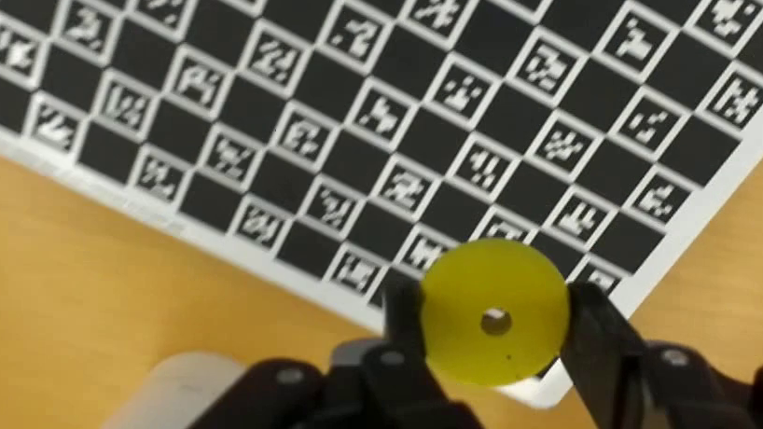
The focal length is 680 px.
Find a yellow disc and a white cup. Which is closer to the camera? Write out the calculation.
Yellow disc: pixel (492, 285), depth: about 15.8 cm
White cup: pixel (190, 379), depth: about 26.4 cm
Depths: 15.8 < 26.4
Answer: yellow disc
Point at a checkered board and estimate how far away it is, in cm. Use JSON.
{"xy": [352, 80], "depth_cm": 23.1}
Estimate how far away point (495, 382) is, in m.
0.17
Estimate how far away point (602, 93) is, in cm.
22.8
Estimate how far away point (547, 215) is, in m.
0.25
